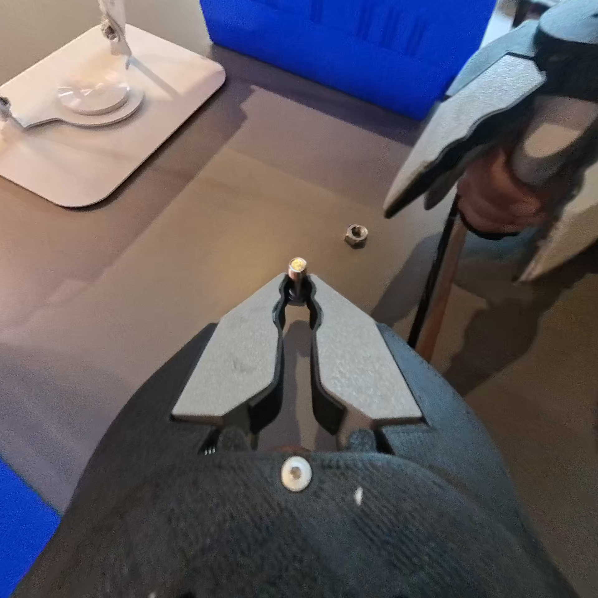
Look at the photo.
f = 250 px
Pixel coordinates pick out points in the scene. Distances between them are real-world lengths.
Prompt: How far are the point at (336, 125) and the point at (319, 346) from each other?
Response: 270 mm

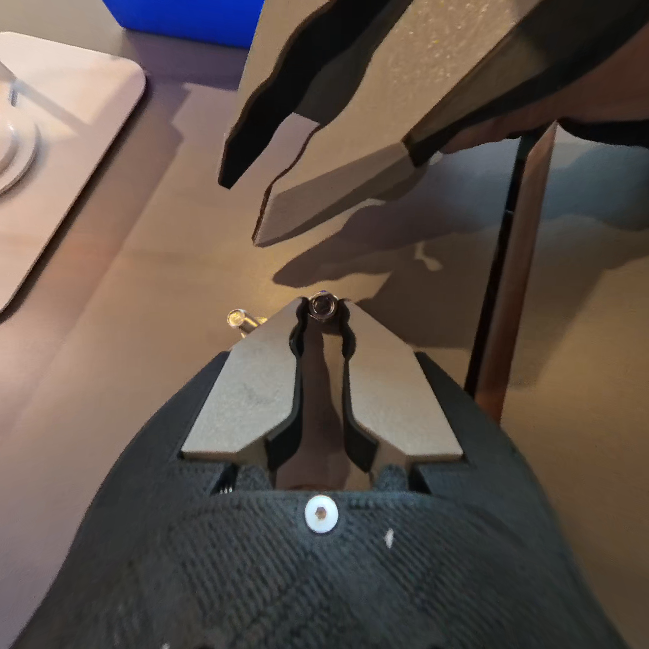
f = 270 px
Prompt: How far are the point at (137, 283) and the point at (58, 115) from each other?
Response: 155 mm

